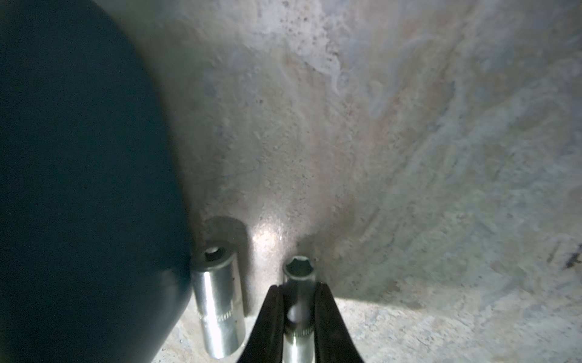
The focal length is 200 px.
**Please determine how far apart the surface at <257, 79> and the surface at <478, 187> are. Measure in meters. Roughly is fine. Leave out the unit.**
0.09

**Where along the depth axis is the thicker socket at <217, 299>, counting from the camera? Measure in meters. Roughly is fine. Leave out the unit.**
0.09

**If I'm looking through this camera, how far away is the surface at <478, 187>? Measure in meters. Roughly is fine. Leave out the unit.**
0.08

